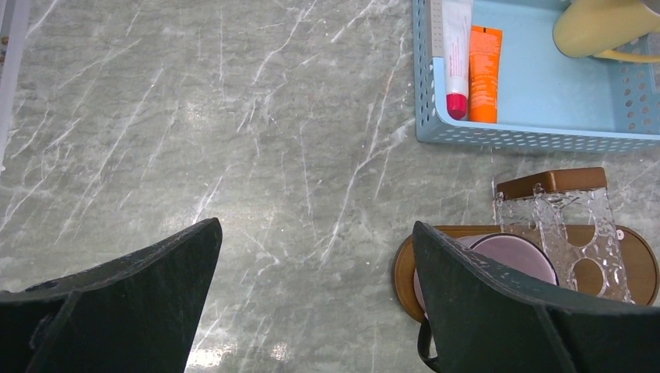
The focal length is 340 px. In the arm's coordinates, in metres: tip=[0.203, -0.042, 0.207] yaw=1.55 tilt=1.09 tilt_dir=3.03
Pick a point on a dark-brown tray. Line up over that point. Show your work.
Dark-brown tray: at (634, 260)
Going straight down, the gripper lands at: (288, 241)
Gap right in the picture: about 0.381 m
Gap up in the picture: about -0.015 m
Picture right, in the arm's axes = (cos(yaw), sin(yaw)) = (cos(1.55), sin(1.55)) = (0.021, 1.000)
Picture up, in the arm's axes = (-sin(yaw), cos(yaw)) = (-1.000, 0.021)
Move = gap right * picture right + gap up * picture up = 0.381 * (0.021, 1.000) + (-0.015) * (-1.000, 0.021) = (0.023, 0.381) m
Goal = tip + move = (0.203, -0.042) + (0.023, 0.381) = (0.226, 0.339) m
Distance to move = sqrt(0.023^2 + 0.381^2) = 0.382 m
Lined up before moving (within 0.02 m)? 0.382 >= 0.02, so no
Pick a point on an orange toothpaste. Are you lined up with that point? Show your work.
Orange toothpaste: at (484, 74)
Going straight down, the gripper lands at: (288, 241)
Gap right in the picture: about 0.211 m
Gap up in the picture: about 0.190 m
Picture right, in the arm's axes = (cos(yaw), sin(yaw)) = (cos(1.55), sin(1.55)) = (0.021, 1.000)
Picture up, in the arm's axes = (-sin(yaw), cos(yaw)) = (-1.000, 0.021)
Move = gap right * picture right + gap up * picture up = 0.211 * (0.021, 1.000) + 0.190 * (-1.000, 0.021) = (-0.186, 0.215) m
Goal = tip + move = (0.203, -0.042) + (-0.186, 0.215) = (0.017, 0.173) m
Distance to move = sqrt((-0.186)^2 + 0.215^2) = 0.284 m
Lined up (within 0.02 m)? 0.284 >= 0.02, so no
